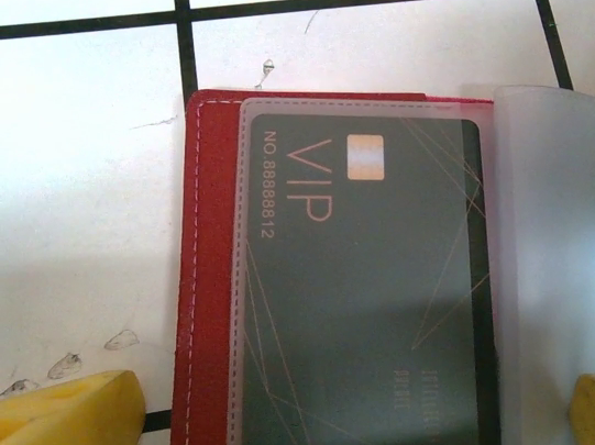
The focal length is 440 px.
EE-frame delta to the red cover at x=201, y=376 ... Left: 1.3 in / up: 0.2 in / forward: 0.0 in.
